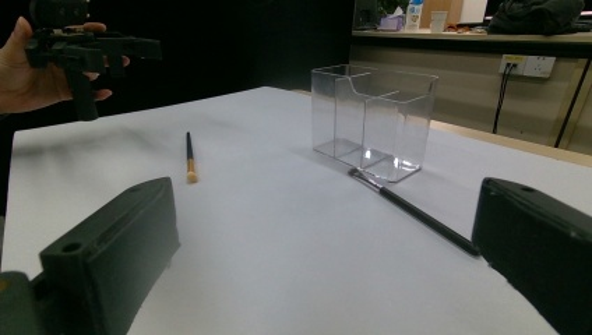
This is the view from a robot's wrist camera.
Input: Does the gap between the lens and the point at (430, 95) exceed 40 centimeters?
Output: No
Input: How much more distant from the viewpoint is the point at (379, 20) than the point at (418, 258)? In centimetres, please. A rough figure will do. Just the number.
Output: 174
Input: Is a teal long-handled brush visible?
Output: No
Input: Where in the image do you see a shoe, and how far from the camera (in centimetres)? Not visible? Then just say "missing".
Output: missing
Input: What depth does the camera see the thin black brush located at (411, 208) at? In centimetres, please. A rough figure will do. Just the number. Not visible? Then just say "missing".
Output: 26
